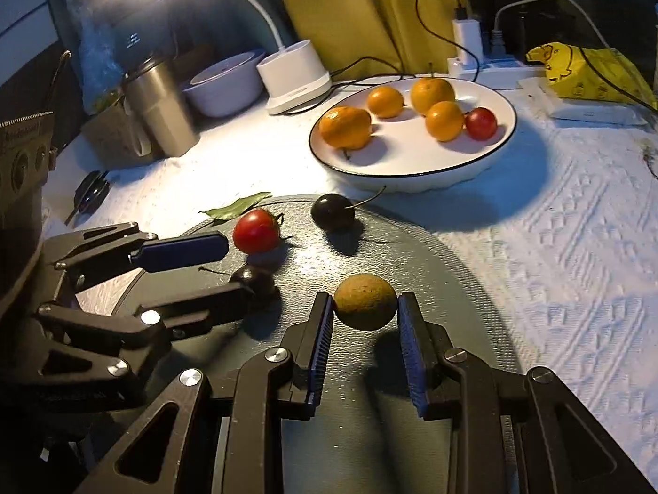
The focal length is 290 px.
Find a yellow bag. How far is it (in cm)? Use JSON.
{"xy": [570, 76], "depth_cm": 20.0}
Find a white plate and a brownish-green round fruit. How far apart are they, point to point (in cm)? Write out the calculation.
White plate: at (403, 159), depth ~ 22.8 cm
Brownish-green round fruit: at (364, 297), depth ~ 11.4 cm
Offset in the image plane ~ 8.7 cm
Depth offset = 22.8 - 11.4 = 11.4 cm
Straight-line distance = sqrt(offset in the image plane**2 + depth offset**2) = sqrt(8.7**2 + 11.4**2) = 14.3 cm
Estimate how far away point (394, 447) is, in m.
0.097
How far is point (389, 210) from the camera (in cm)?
19.7
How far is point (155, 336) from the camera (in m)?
0.083
